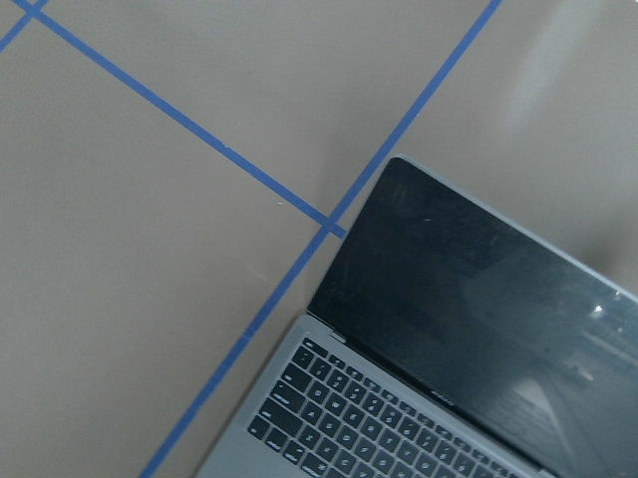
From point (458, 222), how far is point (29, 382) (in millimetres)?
421

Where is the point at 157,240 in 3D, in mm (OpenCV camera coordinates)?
(-162, 0, 463)

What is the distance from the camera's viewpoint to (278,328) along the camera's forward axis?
0.447 metres

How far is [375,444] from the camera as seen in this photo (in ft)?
1.382

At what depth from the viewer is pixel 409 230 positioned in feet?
1.053

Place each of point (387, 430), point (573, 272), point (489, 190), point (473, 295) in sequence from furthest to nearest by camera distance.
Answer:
point (489, 190), point (387, 430), point (473, 295), point (573, 272)

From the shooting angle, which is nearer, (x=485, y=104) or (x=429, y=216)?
(x=429, y=216)

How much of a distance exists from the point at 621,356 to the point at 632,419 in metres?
0.083

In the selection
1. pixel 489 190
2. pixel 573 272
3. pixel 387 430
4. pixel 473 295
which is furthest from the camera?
pixel 489 190

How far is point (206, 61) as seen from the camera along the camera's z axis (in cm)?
49.3

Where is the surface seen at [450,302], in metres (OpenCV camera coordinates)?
(0.098, 0.046, 0.347)

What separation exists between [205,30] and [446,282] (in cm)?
37.2

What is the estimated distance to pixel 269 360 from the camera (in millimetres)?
443

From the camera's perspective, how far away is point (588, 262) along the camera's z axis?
0.454 meters

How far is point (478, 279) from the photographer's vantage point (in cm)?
31.9

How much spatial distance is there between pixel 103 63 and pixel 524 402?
0.531 metres

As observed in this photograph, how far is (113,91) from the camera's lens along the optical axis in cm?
48.9

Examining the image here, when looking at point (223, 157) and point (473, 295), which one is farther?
point (223, 157)

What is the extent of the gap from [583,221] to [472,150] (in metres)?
0.130

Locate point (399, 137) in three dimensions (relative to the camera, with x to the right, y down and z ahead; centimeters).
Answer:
(8.3, -10.6, 47.7)

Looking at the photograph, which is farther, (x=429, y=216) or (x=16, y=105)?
(x=16, y=105)

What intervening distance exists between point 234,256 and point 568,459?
363mm

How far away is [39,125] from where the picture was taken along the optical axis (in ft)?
1.588
